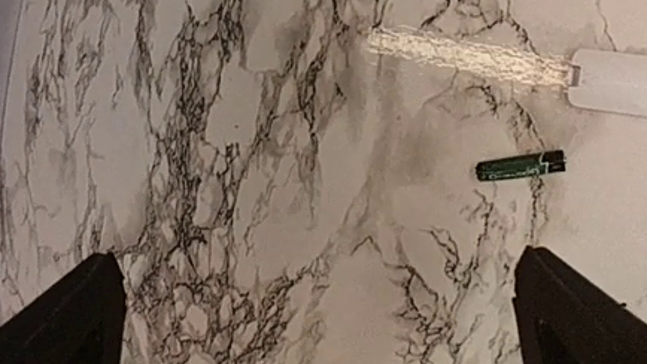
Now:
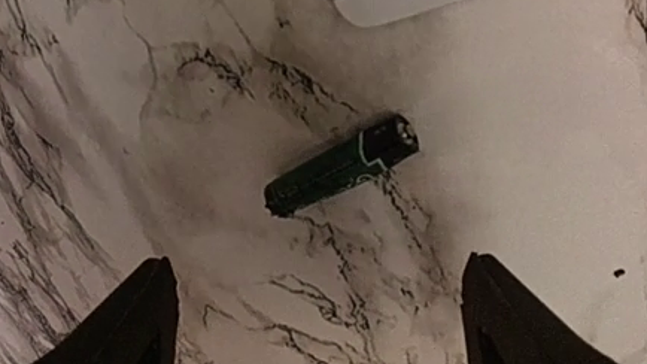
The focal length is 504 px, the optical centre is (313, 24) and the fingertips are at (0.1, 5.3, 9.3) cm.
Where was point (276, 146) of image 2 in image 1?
[492, 147]
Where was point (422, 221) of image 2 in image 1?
[542, 221]
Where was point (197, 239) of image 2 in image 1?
[402, 187]
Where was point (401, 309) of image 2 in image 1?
[496, 280]
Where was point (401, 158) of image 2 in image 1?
[556, 173]
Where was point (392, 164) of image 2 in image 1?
[549, 172]
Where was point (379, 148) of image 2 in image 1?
[550, 159]
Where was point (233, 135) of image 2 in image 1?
[473, 133]
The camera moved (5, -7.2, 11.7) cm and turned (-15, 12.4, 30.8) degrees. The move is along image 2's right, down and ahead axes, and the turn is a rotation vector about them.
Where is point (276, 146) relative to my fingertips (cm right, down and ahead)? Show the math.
Same point in image 1: (492, 147)
Lens distortion: significant, but it mostly cancels in the depth
Corrected for the turn = (492, 147) rotated by (15, -12.4, -30.8) degrees = (381, -59)
Parallax in y = -59 - 146 = -205 px
Pixels from centre = -59 - 24 = -83 px
Depth = (focal length · move down - pixels from centre · move ahead) / parallax = (504 · (-7.2) - (-83) · 11.7) / (-205) = (-3628.8 - (-971.1)) / (-205) = -2657.7 / (-205) = 13.0 cm
Right of the camera = (x - centre x) · depth / focal length = (276 - 313) · 13.0 / 504 = -1.0 cm
Down from the camera = (y - centre y) · depth / focal length = (146 - 24) · 13.0 / 504 = 3.1 cm
Offset = (right, down, depth) - fingertips = (-1.0, 3.1, 13.0) - (0.1, 5.3, 9.3) = (-1.1, -2.2, 3.7) cm
Would the fingertips close on that exact spot? no
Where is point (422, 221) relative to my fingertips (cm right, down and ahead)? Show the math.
Same point in image 1: (542, 221)
Lens distortion: significant, but it mostly cancels in the depth
Corrected for the turn = (542, 221) rotated by (15, -12.4, -30.8) degrees = (446, -23)
Parallax in y = -23 - 221 = -244 px
Pixels from centre = -23 - 24 = -47 px
Depth = (focal length · move down - pixels from centre · move ahead) / parallax = (504 · (-7.2) - (-47) · 11.7) / (-244) = (-3628.8 - (-549.9)) / (-244) = -3078.9 / (-244) = 12.6 cm
Right of the camera ≈ 2.9 cm
Down from the camera ≈ 5.3 cm
Offset = (right, down, depth) - fingertips = (2.9, 5.3, 12.6) - (0.1, 5.3, 9.3) = (2.8, 0.0, 3.3) cm
Would the fingertips close on that exact spot? no
